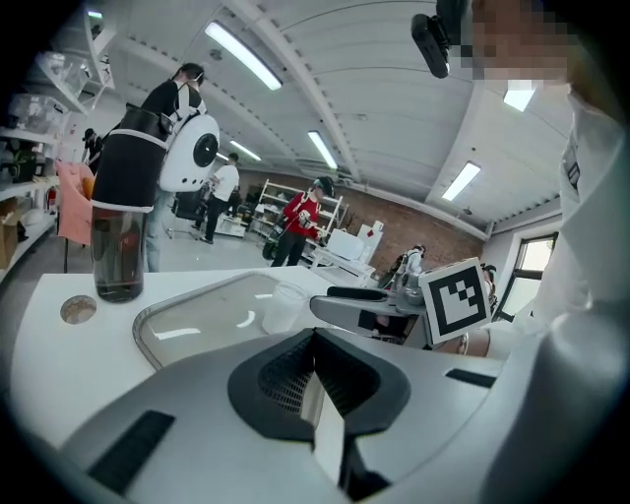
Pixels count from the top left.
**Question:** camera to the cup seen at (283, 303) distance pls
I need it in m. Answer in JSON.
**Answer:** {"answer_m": 0.23}

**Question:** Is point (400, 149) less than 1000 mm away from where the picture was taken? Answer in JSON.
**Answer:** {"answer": false}

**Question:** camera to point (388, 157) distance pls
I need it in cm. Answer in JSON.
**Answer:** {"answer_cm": 256}

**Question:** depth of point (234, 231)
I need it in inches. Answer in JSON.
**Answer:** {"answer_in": 140}

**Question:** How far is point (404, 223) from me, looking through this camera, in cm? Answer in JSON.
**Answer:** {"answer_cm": 360}

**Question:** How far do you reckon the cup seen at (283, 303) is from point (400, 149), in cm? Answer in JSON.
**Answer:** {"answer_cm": 321}

